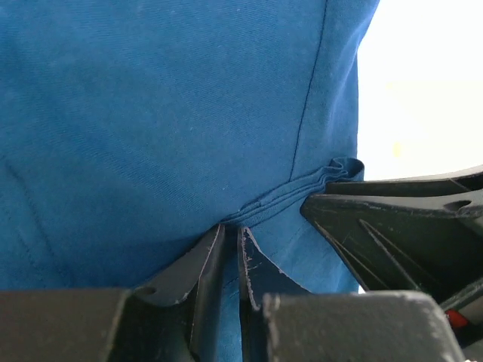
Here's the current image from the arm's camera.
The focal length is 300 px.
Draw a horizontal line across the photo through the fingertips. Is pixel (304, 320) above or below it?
Below
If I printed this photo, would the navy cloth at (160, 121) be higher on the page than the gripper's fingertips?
Yes
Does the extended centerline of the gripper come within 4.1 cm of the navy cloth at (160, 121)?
No
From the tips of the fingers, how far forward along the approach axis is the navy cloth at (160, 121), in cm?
1.5
